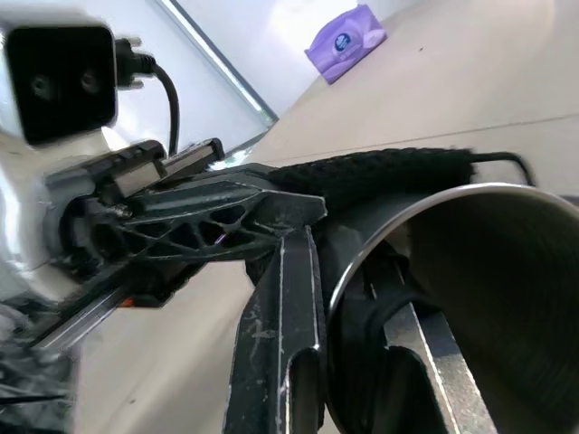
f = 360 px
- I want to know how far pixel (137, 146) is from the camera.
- Roughly 13.0 centimetres from the viewpoint.
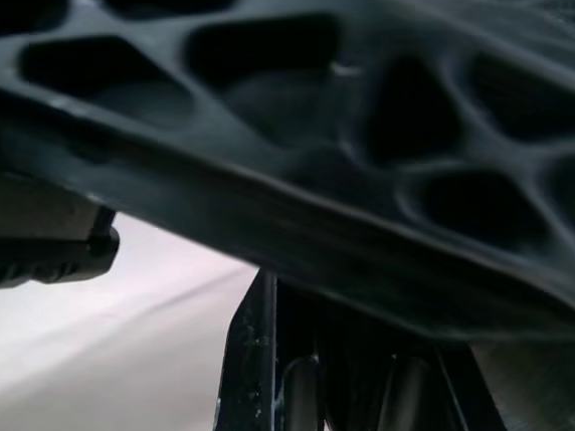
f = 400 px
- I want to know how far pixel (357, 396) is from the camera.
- Roughly 6.6 centimetres from the viewpoint.
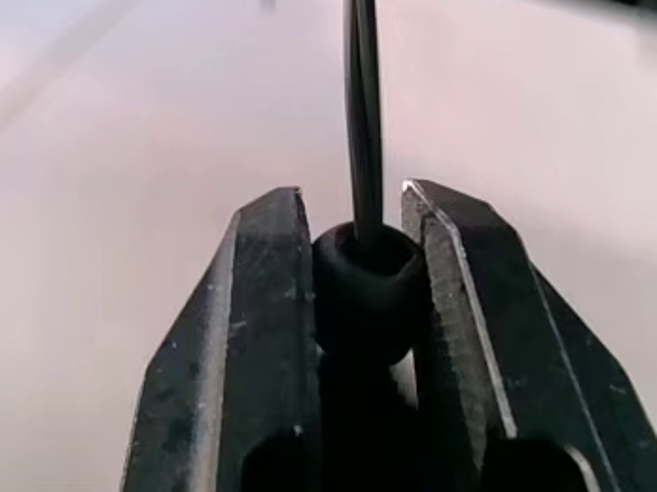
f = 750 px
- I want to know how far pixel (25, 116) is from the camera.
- Roughly 29.5 centimetres from the viewpoint.
